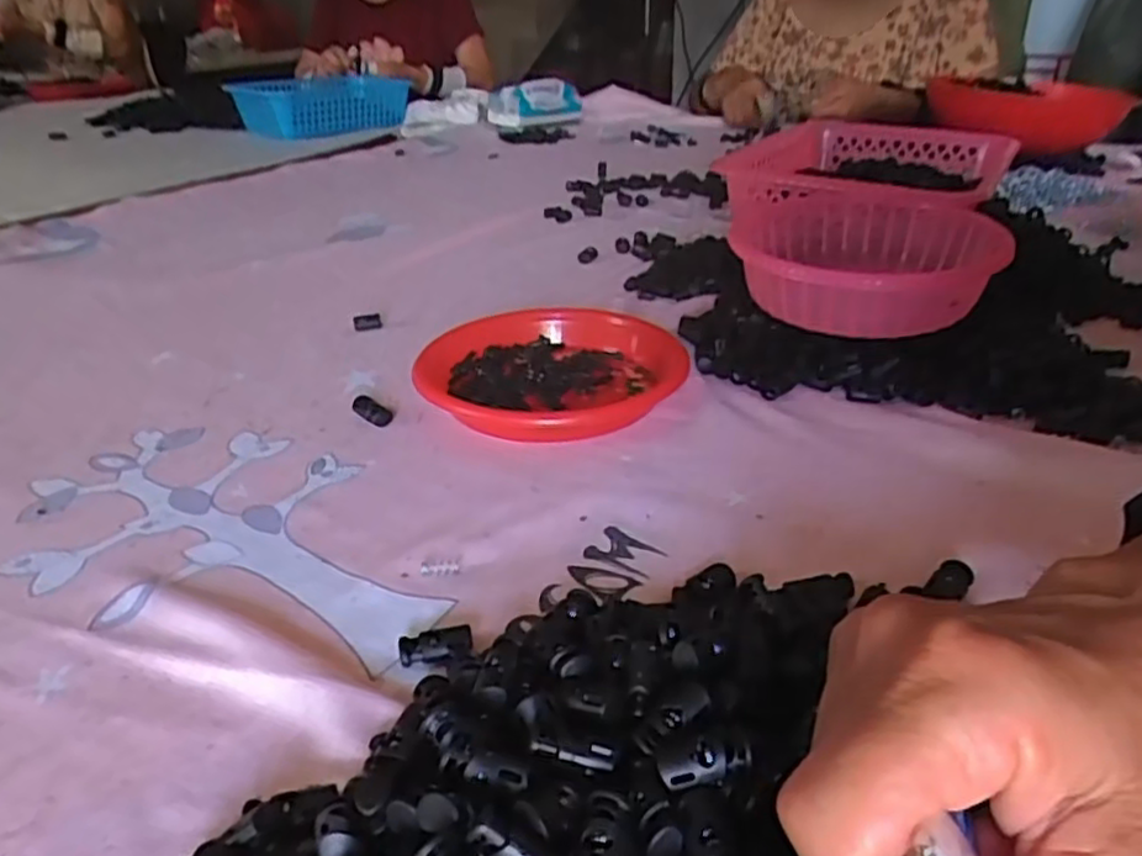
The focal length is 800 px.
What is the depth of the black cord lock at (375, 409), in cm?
48.2
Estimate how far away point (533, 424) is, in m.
0.49
